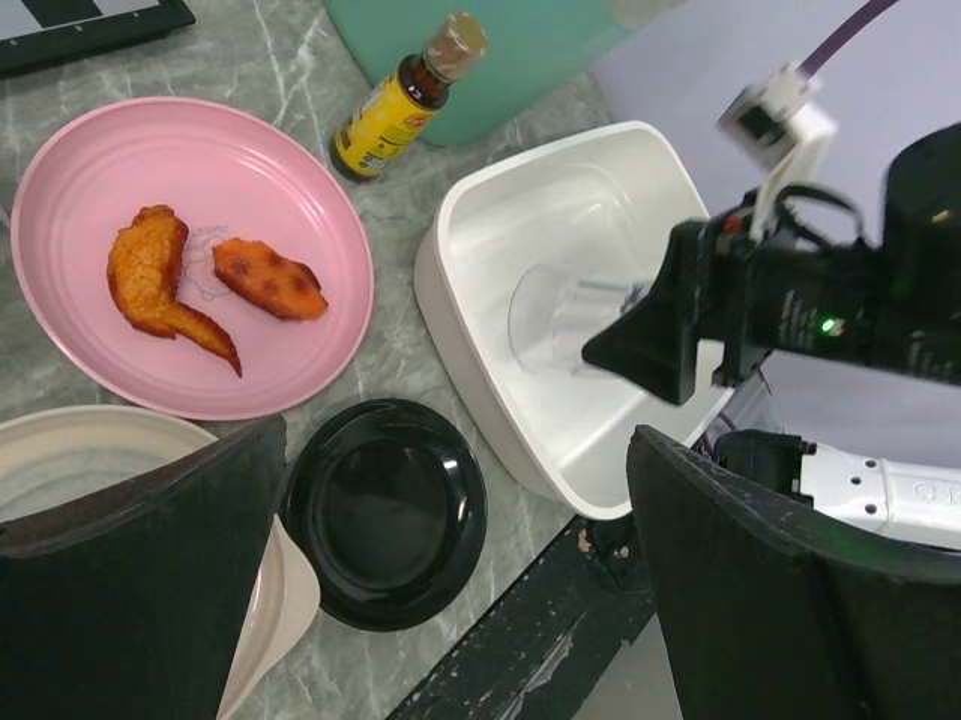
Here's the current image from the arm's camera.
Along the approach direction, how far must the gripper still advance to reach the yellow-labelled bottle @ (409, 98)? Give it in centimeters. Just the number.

27.8

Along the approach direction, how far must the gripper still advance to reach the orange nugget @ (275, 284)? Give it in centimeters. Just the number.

18.9

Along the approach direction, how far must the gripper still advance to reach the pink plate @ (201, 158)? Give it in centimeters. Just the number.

25.3

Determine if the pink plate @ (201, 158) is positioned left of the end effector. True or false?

true

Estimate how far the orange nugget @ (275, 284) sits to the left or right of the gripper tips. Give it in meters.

0.124 left

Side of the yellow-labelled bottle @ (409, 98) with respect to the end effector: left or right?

left

